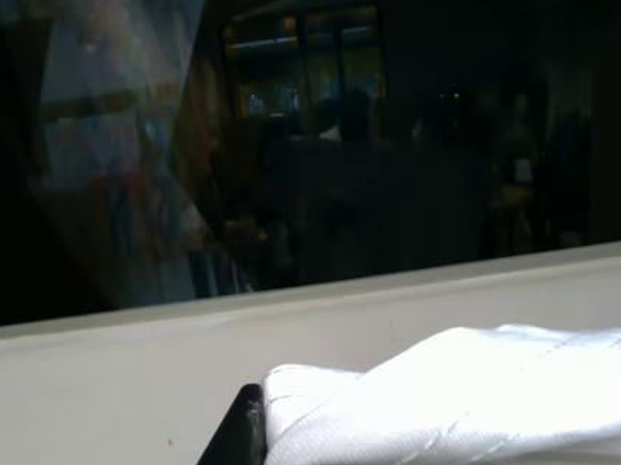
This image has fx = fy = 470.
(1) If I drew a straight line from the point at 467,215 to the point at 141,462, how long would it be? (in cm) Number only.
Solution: 63.4
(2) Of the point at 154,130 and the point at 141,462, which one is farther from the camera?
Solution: point at 141,462
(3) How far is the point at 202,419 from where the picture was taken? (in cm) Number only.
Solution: 71.7
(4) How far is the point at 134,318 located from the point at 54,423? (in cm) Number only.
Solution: 22.0
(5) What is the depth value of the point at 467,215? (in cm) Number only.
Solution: 70.9
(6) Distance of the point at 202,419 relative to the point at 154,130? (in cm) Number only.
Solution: 44.0
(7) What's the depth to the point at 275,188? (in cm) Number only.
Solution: 66.7
